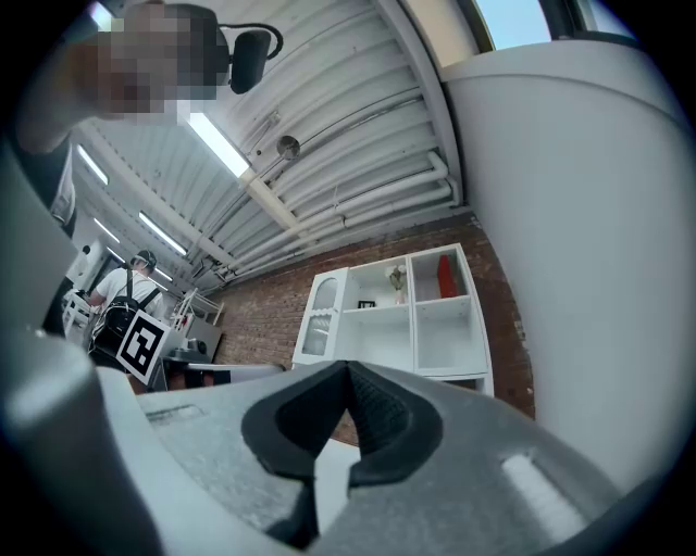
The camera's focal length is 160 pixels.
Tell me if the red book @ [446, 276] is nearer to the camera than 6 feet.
yes
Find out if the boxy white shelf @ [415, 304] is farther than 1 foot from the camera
yes
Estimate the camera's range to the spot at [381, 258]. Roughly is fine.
Depth: 5 feet.
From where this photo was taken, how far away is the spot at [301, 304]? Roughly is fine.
Somewhere near 6 feet.
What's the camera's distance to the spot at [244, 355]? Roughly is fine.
About 6 feet.
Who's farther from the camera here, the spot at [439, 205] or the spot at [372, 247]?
The spot at [372, 247] is deeper.
